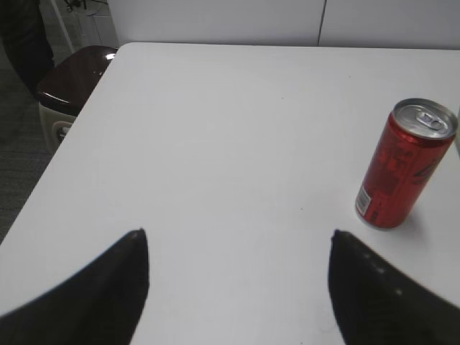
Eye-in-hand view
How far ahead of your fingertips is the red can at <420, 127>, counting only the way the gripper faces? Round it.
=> approx. 20 cm
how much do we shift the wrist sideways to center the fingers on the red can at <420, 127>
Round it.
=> right by 16 cm
